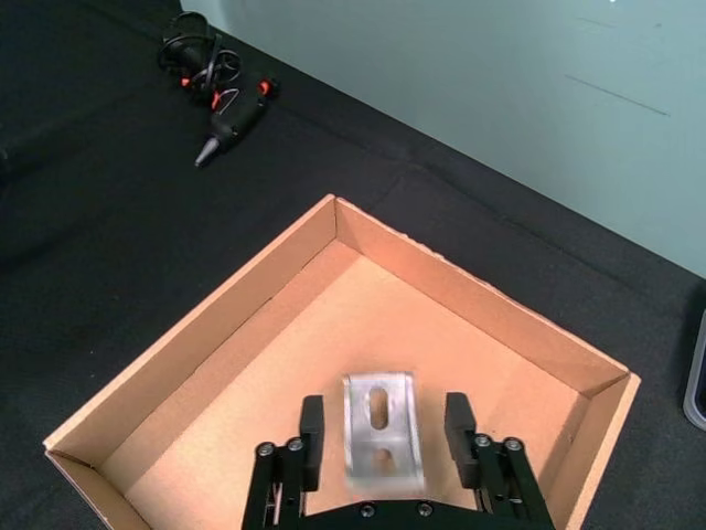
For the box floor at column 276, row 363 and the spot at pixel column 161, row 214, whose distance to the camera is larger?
the spot at pixel column 161, row 214

